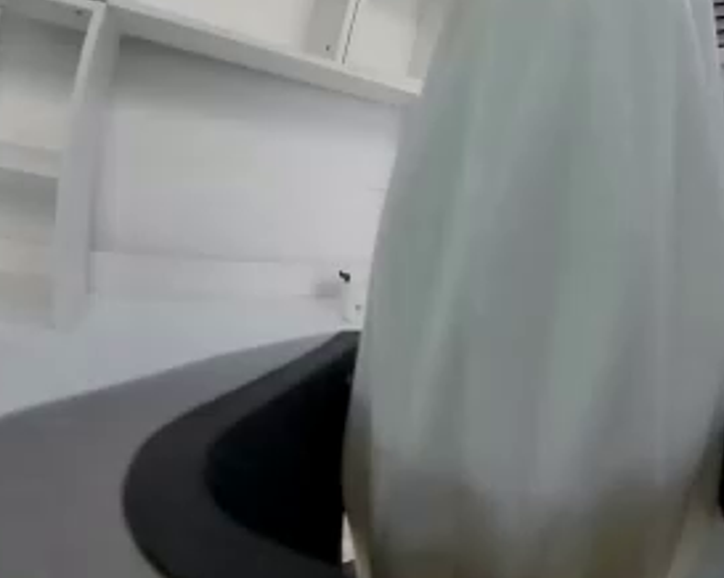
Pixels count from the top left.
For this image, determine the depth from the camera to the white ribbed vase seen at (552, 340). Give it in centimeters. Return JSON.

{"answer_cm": 6.8}

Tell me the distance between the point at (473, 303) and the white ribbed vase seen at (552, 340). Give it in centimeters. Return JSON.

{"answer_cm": 1.6}

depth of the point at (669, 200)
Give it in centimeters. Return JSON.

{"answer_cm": 5.7}

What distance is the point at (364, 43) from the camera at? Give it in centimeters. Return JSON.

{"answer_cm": 90.4}

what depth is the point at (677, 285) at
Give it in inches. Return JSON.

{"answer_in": 2.4}

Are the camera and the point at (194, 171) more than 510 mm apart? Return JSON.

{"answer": true}

